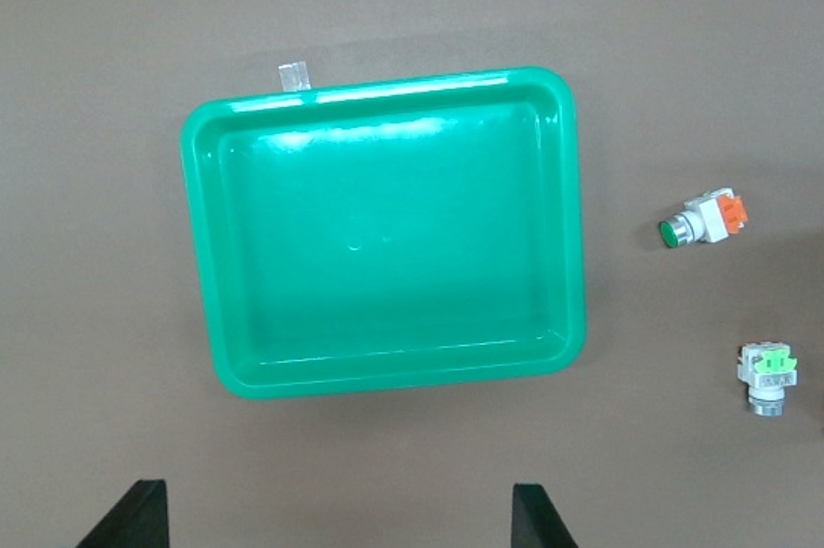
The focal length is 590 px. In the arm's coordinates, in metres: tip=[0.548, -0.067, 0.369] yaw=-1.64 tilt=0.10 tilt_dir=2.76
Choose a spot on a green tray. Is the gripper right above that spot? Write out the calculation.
Green tray: at (389, 226)
Going straight down, the gripper lands at: (380, 265)
Gap right in the picture ≈ 0.010 m
Gap up in the picture ≈ 0.035 m
Picture right, in the arm's axes = (cos(yaw), sin(yaw)) = (cos(-1.64), sin(-1.64)) = (-0.069, -0.998)
Picture up, in the arm's axes = (-sin(yaw), cos(yaw)) = (0.998, -0.069)
Move = gap right * picture right + gap up * picture up = 0.010 * (-0.069, -0.998) + 0.035 * (0.998, -0.069) = (0.034, -0.012) m
Target = tip + move = (0.548, -0.067) + (0.034, -0.012) = (0.582, -0.079) m
Length of the move = sqrt(0.034^2 + (-0.012)^2) = 0.036 m
Lined up (within 0.02 m)? 0.036 >= 0.02, so no
